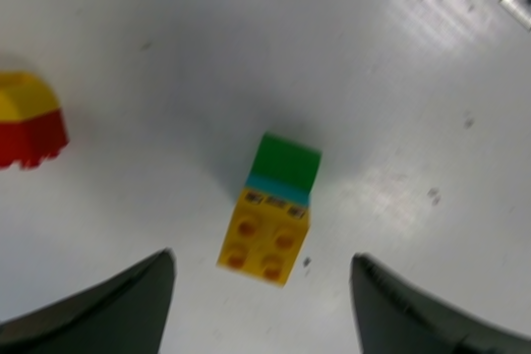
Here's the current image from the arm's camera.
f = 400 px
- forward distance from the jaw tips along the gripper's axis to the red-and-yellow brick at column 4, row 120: 0.066 m
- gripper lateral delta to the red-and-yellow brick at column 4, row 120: 0.121 m left
